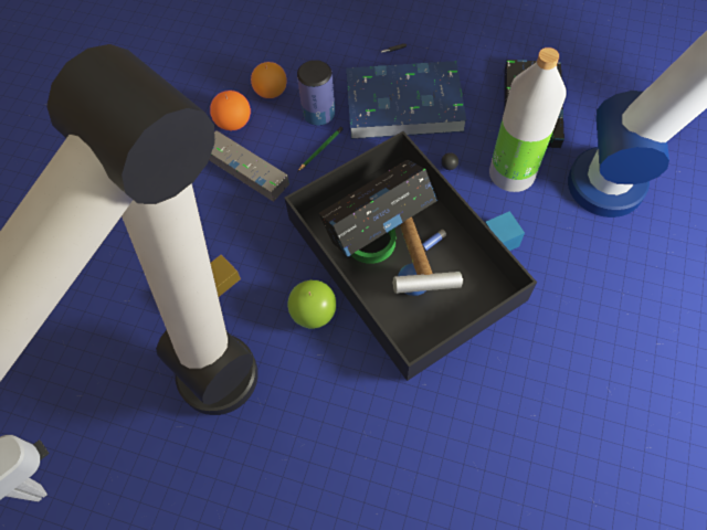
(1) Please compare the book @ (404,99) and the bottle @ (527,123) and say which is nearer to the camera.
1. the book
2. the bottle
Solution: 2
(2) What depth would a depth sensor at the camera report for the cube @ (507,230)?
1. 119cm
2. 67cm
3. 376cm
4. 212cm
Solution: 1
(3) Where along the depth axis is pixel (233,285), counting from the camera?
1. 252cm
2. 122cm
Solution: 2
